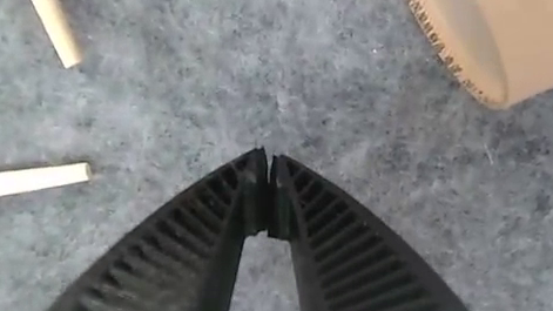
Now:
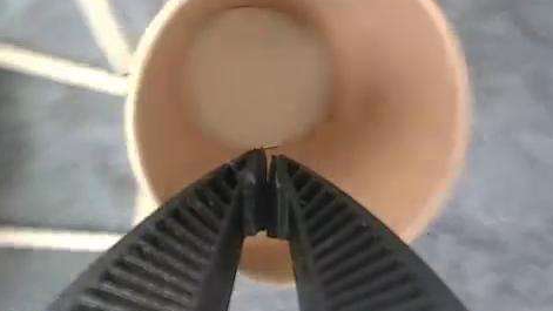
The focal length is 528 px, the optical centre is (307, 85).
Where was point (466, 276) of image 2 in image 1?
[344, 150]
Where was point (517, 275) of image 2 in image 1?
[418, 134]
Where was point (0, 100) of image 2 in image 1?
out of view
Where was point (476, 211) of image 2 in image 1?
[337, 47]
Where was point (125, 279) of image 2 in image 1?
on the gripper
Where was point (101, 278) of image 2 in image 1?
on the gripper
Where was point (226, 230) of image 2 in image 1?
on the gripper
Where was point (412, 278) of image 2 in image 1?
on the gripper
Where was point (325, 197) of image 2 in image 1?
on the gripper
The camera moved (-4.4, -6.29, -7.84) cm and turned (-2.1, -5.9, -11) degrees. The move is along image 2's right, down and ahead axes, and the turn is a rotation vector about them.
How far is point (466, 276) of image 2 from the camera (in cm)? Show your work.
Match in image 1: (344, 150)
Lens distortion: small
Corrected for the turn = (344, 150) rotated by (2.1, 5.9, 11) degrees = (387, 142)
Shift in y = 142 - 276 = -134 px
Pixels from centre = 142 - 85 = 57 px
Depth = (focal length · move down - pixels from centre · move ahead) / shift = (528 · (-6.29) - 57 · (-7.84)) / (-134) = (-3321.12 - (-446.88)) / (-134) = -2874.24 / (-134) = 21.4 cm
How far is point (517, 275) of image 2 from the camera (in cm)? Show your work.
Match in image 1: (418, 134)
Lens distortion: small
Corrected for the turn = (418, 134) rotated by (2.1, 5.9, 11) degrees = (465, 142)
Shift in y = 142 - 275 = -133 px
Pixels from centre = 142 - 85 = 57 px
Depth = (focal length · move down - pixels from centre · move ahead) / shift = (528 · (-6.29) - 57 · (-7.84)) / (-133) = (-3321.12 - (-446.88)) / (-133) = -2874.24 / (-133) = 21.6 cm
